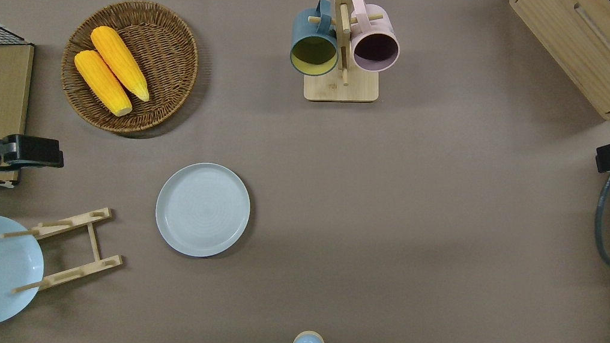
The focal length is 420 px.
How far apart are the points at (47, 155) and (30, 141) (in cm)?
3.1
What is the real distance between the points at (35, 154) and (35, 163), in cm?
3.4
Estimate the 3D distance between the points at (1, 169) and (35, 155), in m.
0.040
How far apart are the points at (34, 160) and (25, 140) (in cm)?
2.2
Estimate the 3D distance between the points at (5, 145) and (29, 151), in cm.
2.1
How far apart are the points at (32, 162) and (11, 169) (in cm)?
2.0
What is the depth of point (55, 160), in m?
0.470
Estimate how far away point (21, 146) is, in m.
0.429
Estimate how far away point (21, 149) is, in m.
0.429
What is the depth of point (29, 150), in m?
0.437
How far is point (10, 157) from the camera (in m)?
0.419
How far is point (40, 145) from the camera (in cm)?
45.2
